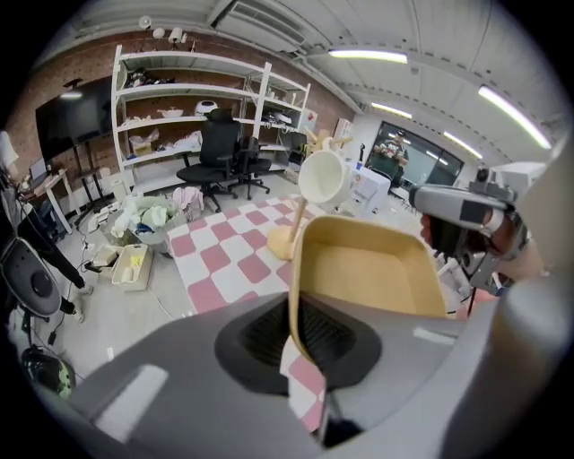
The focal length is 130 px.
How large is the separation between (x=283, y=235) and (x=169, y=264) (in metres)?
1.043

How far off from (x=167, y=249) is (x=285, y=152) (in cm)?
285.1

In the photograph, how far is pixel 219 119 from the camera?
1.216 meters

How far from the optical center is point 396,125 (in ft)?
11.522

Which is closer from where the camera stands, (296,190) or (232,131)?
(232,131)

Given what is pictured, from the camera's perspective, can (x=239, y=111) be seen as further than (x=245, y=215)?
Yes

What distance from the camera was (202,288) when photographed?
0.261 meters

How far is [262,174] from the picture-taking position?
2661mm

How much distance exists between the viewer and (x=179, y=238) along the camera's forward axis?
34.3cm

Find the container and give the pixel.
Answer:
(368, 268)

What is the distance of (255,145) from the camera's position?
5.492 feet

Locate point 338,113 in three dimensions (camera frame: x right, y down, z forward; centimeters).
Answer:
(169.2, -392.8, 361.1)

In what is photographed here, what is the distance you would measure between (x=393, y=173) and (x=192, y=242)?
2.927 meters

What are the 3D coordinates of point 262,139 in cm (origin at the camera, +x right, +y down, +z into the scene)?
(-55.6, -189.0, 252.5)

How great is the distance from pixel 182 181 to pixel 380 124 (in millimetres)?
6498

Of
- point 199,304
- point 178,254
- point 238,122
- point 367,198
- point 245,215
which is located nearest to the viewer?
point 199,304

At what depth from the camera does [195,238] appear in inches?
14.14

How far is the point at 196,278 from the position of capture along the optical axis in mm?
274
